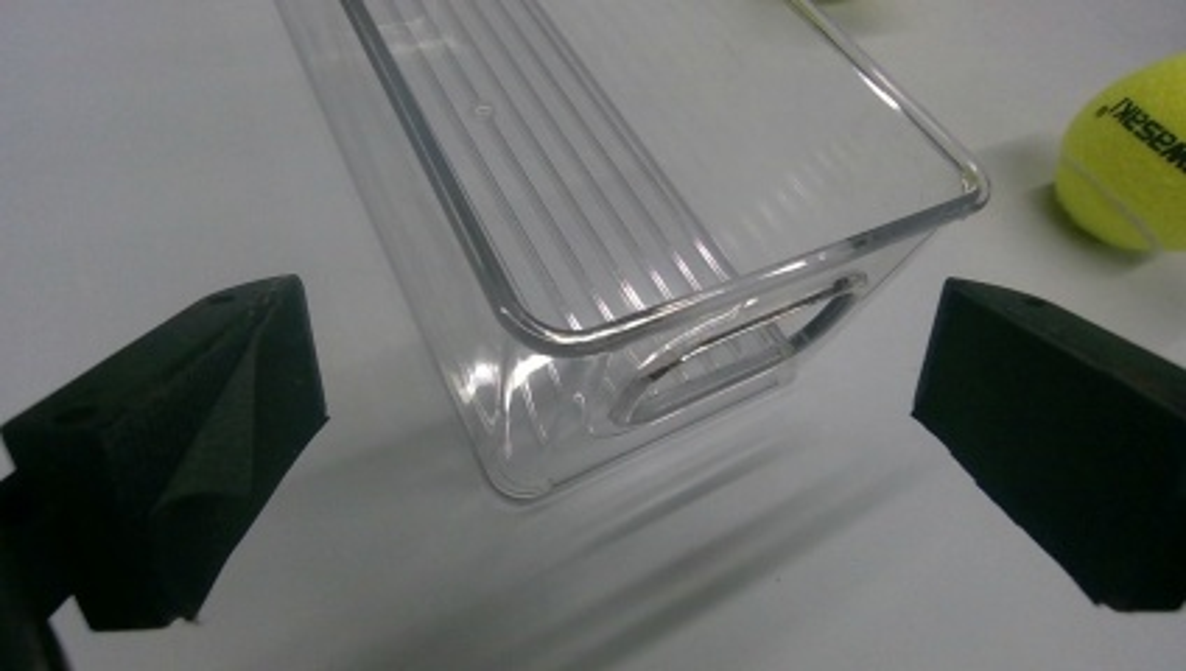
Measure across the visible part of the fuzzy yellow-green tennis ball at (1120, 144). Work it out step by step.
True size ~ 5.6 cm
Edges: (1120, 82), (1120, 247)
Size in pixels = 247 - 82 = 165 px
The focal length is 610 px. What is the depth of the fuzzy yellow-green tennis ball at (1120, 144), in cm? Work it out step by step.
Distance from the camera = focal length * true size / size in pixels = 610 * 5.6 / 165 = 20.7 cm
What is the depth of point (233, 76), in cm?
18.7
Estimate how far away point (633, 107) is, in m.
0.22
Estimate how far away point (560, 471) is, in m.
0.14
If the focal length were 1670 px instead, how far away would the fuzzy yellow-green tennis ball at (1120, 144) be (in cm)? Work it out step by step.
Distance from the camera = focal length * true size / size in pixels = 1670 * 5.6 / 165 = 56.7 cm
